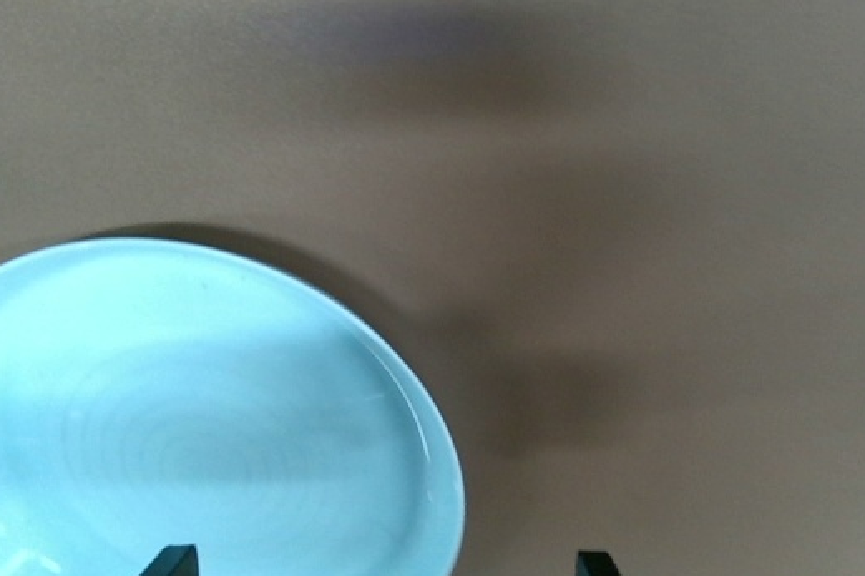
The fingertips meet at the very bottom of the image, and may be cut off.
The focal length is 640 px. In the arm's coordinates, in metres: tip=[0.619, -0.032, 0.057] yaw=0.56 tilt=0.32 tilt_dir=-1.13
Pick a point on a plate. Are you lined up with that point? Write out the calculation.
Plate: at (117, 400)
Where the gripper would land: (407, 444)
Offset right in the image ≈ -0.096 m
Offset up in the image ≈ 0.015 m
Image right, in the arm's axes = (cos(yaw), sin(yaw)) = (cos(0.56), sin(0.56)) = (0.847, 0.531)
Image up, in the arm's axes = (-sin(yaw), cos(yaw)) = (-0.531, 0.847)
Move = offset right * image right + offset up * image up = -0.096 * (0.847, 0.531) + 0.015 * (-0.531, 0.847) = (-0.089, -0.038) m
Goal = tip + move = (0.619, -0.032) + (-0.089, -0.038) = (0.530, -0.070) m
Distance to move = sqrt((-0.089)^2 + (-0.038)^2) = 0.097 m
Lined up (within 0.02 m)? 0.097 >= 0.02, so no
